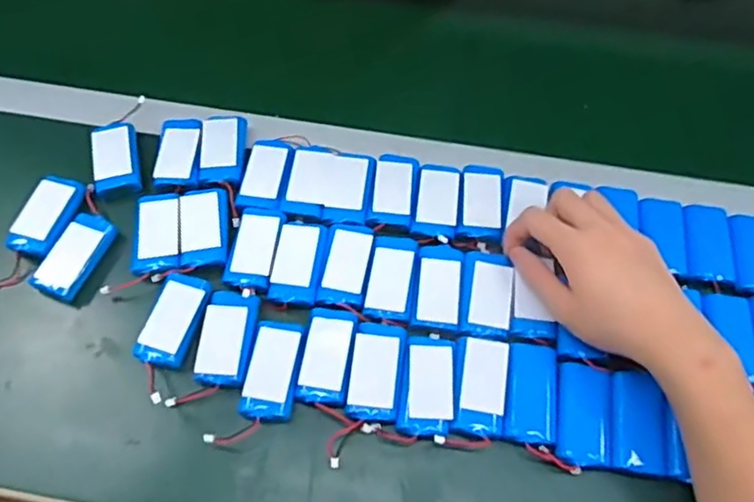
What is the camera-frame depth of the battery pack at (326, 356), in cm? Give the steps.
Opposite edges: (334, 310), (319, 403)
True size across the line of sight ~ 6.9 cm
Size in the image = sqrt((334 - 319)**2 + (403 - 310)**2) = 94 px
Focal length ~ 640 px
Distance = focal length * true size / size in the image = 640 * 6.9 / 94 = 47.0 cm
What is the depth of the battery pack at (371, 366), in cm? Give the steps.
Opposite edges: (382, 324), (369, 421)
True size across the line of sight ~ 7.2 cm
Size in the image = sqrt((382 - 369)**2 + (421 - 324)**2) = 98 px
Distance = focal length * true size / size in the image = 640 * 7.2 / 98 = 47.0 cm
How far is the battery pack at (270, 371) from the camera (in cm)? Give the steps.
Opposite edges: (279, 322), (263, 420)
True size across the line of sight ~ 7.2 cm
Size in the image = sqrt((279 - 263)**2 + (420 - 322)**2) = 99 px
Distance = focal length * true size / size in the image = 640 * 7.2 / 99 = 46.5 cm
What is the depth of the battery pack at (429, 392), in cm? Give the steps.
Opposite edges: (437, 339), (422, 436)
True size across the line of sight ~ 7.0 cm
Size in the image = sqrt((437 - 422)**2 + (436 - 339)**2) = 98 px
Distance = focal length * true size / size in the image = 640 * 7.0 / 98 = 45.7 cm
